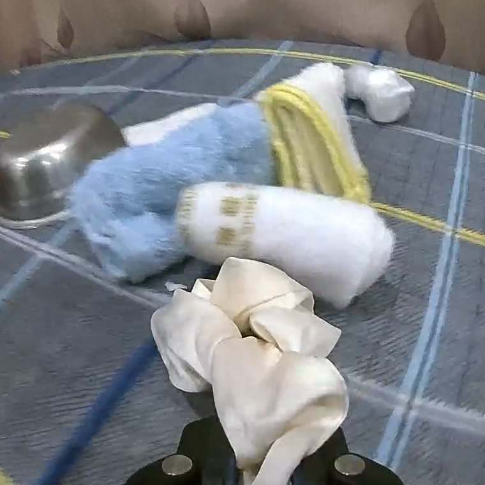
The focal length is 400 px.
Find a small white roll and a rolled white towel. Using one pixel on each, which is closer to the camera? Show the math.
Small white roll: at (378, 89), depth ≈ 26.4 cm
Rolled white towel: at (298, 232), depth ≈ 14.1 cm
Depths: 14.1 < 26.4
Closer to the camera: rolled white towel
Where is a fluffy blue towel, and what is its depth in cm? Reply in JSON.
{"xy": [177, 175], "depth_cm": 17.2}
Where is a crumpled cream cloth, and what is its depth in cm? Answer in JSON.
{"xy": [260, 353], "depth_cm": 10.0}
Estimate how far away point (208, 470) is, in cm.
7.8
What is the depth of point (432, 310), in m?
0.16
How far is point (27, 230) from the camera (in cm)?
22.2
